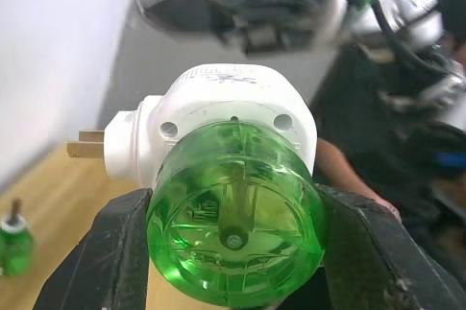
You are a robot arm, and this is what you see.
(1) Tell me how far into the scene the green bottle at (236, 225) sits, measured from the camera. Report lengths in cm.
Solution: 8.7
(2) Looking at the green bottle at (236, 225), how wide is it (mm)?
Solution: 40
